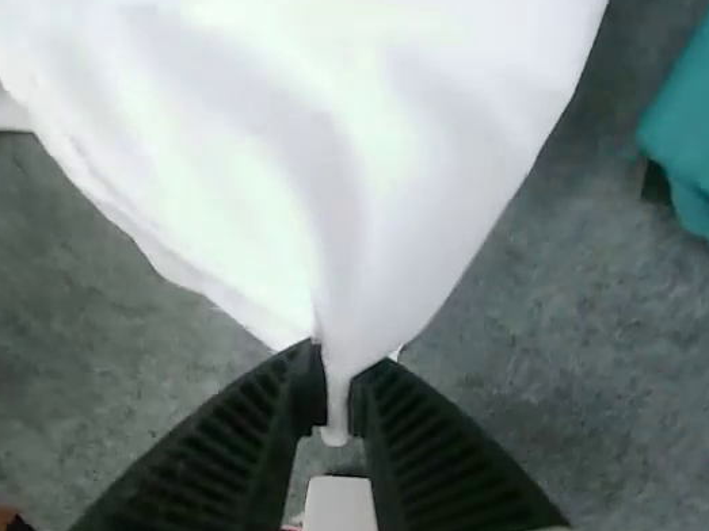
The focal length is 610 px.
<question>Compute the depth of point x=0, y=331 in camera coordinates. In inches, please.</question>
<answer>9.3</answer>
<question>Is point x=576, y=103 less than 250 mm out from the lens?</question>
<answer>yes</answer>
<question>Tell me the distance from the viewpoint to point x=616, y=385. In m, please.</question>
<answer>0.229</answer>
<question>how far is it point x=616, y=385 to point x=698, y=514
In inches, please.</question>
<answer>3.2</answer>
